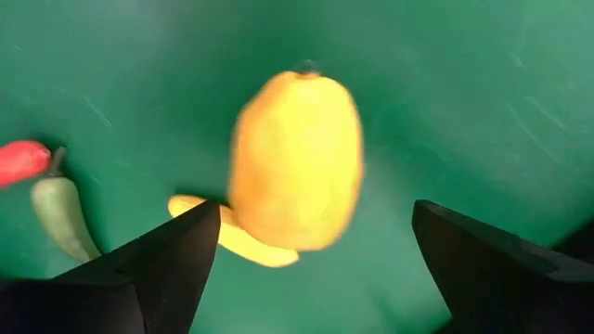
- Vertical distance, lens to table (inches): 5.1
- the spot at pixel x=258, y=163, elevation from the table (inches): 1.1
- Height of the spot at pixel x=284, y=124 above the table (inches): 1.2
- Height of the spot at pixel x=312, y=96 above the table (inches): 1.1
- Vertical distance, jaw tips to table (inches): 1.5
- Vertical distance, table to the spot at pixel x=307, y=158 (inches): 1.3
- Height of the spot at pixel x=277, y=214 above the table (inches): 1.3
